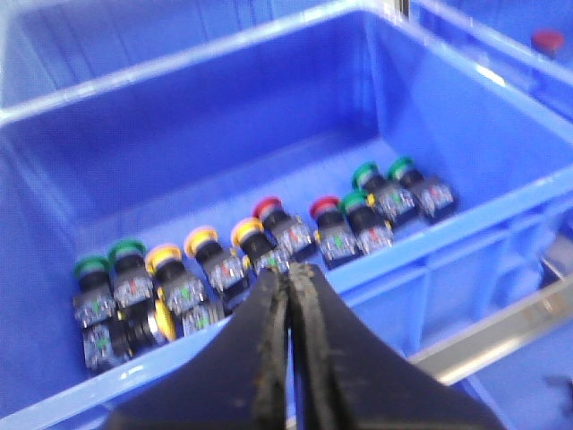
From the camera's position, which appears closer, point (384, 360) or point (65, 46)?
point (384, 360)

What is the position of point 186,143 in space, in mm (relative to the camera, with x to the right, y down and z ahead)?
(-116, -61, 512)

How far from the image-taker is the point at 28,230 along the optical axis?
398 millimetres

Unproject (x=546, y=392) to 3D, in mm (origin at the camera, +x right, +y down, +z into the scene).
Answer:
(493, 373, 845)

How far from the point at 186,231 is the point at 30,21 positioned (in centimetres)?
41.4

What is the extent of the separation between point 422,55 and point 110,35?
501 mm

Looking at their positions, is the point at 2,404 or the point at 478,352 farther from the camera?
the point at 478,352

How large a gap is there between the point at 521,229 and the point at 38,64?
0.671m

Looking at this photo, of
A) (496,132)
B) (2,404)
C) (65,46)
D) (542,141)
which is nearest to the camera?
(2,404)

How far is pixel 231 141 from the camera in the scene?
0.536 meters

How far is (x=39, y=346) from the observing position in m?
0.334

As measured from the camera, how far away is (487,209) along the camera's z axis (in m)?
0.274

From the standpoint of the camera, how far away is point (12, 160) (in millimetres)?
426

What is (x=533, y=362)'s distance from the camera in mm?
892

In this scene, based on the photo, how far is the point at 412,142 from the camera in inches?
19.81

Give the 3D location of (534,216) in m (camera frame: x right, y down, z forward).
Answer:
(0.163, 0.013, 0.294)

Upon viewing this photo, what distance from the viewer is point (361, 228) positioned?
445 mm

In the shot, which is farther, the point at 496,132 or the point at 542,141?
the point at 496,132

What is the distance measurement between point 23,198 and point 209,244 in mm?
177

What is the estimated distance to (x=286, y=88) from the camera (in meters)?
0.521

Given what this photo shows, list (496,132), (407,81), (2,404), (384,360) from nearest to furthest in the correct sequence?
1. (384,360)
2. (2,404)
3. (496,132)
4. (407,81)

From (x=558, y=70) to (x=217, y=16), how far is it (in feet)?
1.764

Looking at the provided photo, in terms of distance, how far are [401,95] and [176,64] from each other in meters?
0.242
